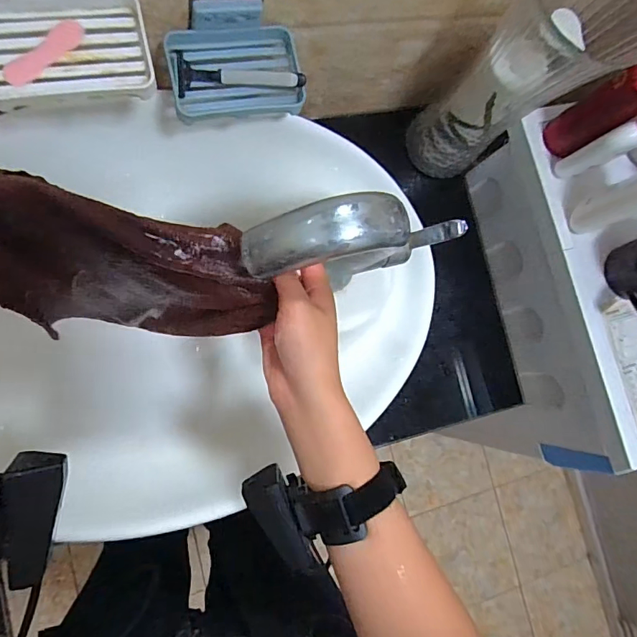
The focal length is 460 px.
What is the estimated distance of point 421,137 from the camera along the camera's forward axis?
0.657 meters

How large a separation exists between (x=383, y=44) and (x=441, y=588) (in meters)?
0.542

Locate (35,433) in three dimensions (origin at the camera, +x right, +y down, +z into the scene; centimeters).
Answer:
(-29.8, 12.1, 47.4)

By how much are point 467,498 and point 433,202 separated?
1.008m

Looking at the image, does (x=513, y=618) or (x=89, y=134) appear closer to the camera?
(x=89, y=134)

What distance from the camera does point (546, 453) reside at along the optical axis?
70.8 centimetres

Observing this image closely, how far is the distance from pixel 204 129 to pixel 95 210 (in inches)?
10.43

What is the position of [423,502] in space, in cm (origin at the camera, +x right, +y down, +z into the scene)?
(29.6, 52.2, 133.8)

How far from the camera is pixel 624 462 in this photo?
1.937 feet

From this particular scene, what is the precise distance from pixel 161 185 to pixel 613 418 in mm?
617

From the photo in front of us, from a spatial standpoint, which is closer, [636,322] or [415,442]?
[636,322]

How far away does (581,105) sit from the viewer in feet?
1.878

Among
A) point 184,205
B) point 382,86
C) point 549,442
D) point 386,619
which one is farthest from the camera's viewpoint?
point 549,442

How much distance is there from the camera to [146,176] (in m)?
0.524

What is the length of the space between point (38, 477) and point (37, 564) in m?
0.051

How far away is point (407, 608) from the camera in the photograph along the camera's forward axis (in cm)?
28.9

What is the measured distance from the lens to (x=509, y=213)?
66.3 centimetres

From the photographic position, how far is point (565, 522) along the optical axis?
4.769 feet

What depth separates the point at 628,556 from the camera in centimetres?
157.3

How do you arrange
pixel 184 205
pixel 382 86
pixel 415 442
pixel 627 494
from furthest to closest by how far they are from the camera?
pixel 627 494, pixel 415 442, pixel 382 86, pixel 184 205

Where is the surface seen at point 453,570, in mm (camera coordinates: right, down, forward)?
(382, 717, 1345)

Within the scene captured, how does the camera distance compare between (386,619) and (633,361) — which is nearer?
(386,619)

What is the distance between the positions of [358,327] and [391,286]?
0.193 ft
